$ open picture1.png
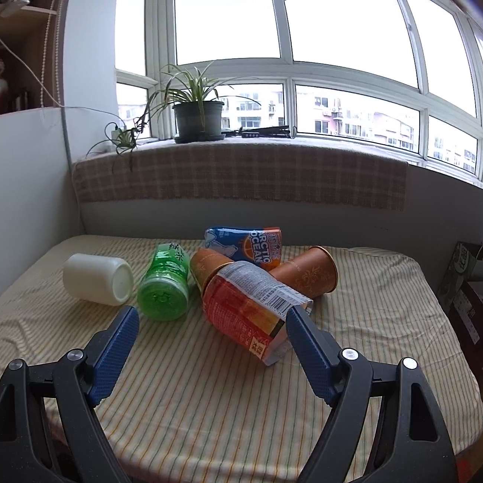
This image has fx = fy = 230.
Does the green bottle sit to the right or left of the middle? Left
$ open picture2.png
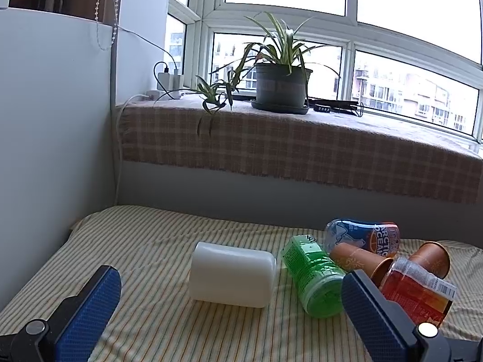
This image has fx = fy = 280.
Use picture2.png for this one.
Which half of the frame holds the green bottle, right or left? Right
